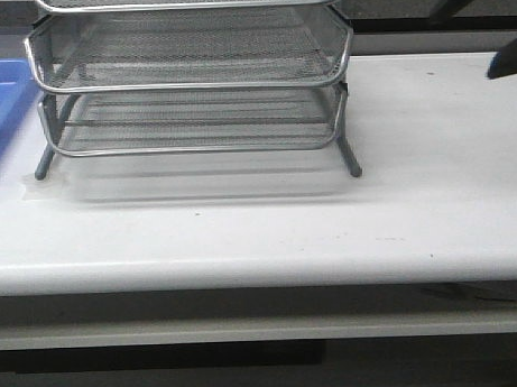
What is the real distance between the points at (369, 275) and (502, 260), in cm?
9.5
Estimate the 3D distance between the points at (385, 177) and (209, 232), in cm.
17.8
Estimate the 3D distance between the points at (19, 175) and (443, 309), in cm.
44.8
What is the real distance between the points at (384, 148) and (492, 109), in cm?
17.9
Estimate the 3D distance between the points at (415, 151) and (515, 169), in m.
0.09
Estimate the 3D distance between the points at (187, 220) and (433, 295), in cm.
31.2
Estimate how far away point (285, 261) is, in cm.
39.2
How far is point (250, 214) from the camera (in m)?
0.45
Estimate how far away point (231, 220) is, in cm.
43.9
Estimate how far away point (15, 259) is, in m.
0.40
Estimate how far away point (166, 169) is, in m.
0.52
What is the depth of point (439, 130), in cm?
58.8
